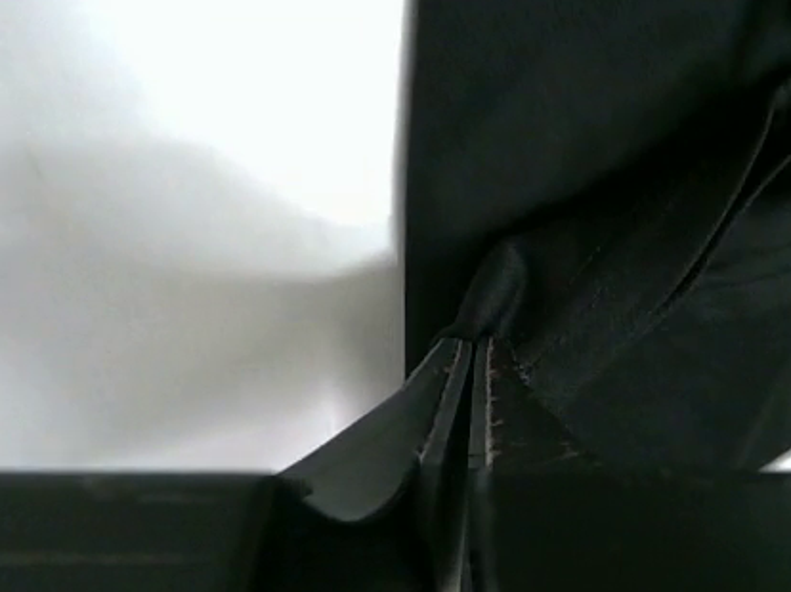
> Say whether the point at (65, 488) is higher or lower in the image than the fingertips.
lower
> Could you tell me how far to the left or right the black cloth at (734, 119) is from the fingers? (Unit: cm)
right by 7
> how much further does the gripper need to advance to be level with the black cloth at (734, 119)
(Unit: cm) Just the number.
8
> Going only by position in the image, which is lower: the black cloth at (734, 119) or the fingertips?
the fingertips
